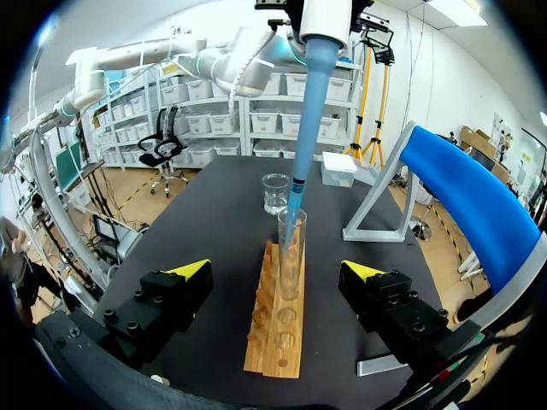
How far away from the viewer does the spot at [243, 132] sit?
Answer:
1.84 metres.
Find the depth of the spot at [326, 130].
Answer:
1.70 metres.
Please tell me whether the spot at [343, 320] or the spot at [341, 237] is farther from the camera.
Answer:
The spot at [341, 237].
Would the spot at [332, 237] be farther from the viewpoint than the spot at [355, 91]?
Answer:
No.
